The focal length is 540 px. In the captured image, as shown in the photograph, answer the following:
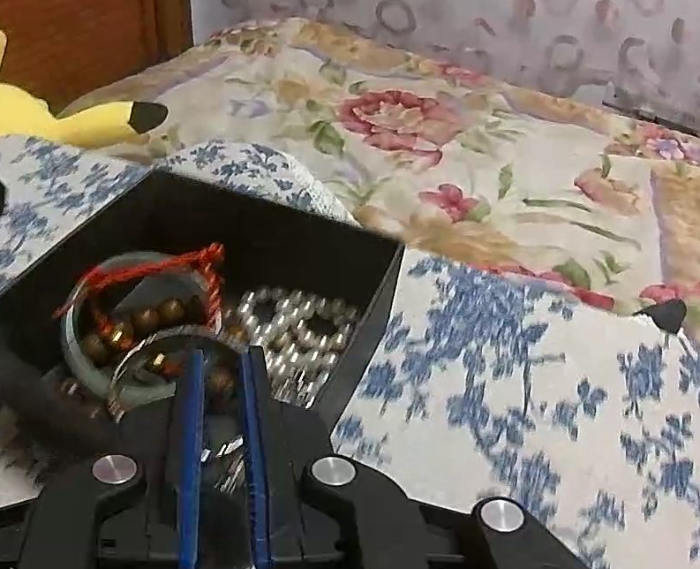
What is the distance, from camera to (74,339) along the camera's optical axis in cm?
20.8

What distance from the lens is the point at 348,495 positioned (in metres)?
0.08

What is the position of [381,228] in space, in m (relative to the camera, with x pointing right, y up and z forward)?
(0.046, 0.078, 0.772)

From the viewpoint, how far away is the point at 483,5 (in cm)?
177.2

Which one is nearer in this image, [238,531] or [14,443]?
[238,531]

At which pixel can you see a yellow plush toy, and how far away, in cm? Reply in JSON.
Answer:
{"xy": [10, 110], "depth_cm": 57.5}

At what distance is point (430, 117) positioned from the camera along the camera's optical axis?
1.10 metres

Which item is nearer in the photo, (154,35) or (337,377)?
(337,377)

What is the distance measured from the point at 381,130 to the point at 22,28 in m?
0.74

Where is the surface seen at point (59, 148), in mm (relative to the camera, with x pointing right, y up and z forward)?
(-222, 104, 369)

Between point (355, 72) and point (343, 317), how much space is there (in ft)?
3.65

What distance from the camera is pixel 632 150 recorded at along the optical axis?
107.5cm

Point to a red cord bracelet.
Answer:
[151, 265]

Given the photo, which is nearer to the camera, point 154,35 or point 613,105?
point 154,35

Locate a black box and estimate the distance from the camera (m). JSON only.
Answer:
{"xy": [291, 245], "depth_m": 0.245}

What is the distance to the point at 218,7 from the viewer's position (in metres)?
2.10

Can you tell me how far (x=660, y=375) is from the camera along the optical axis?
9.88 inches

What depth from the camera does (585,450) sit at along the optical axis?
0.725ft

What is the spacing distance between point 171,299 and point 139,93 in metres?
0.88

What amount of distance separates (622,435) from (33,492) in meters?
0.26
